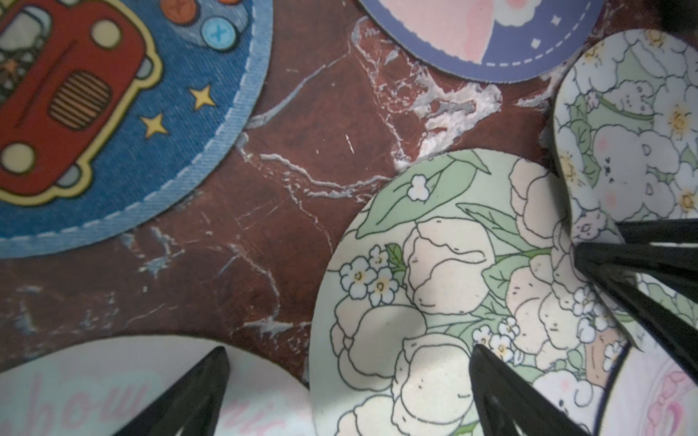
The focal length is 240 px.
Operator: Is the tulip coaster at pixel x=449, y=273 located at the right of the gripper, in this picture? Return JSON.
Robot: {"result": true}
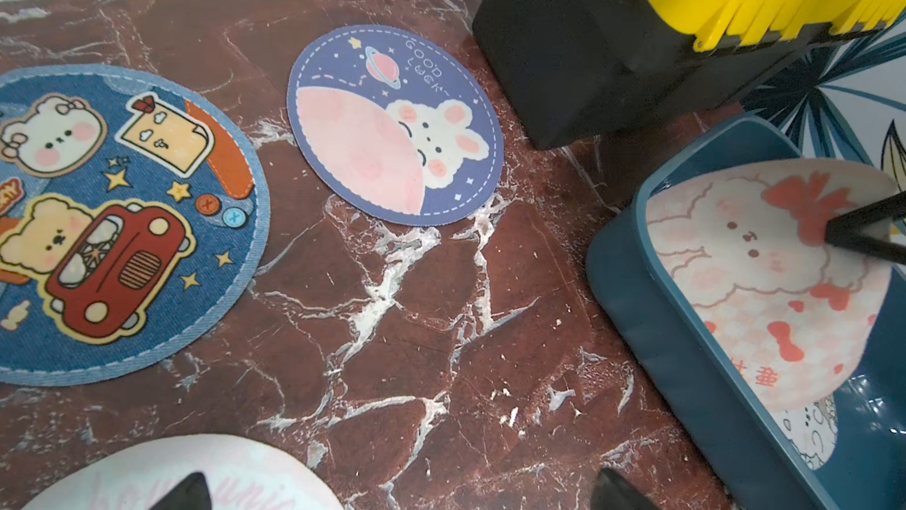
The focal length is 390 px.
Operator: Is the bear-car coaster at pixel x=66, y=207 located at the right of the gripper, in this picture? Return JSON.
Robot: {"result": false}
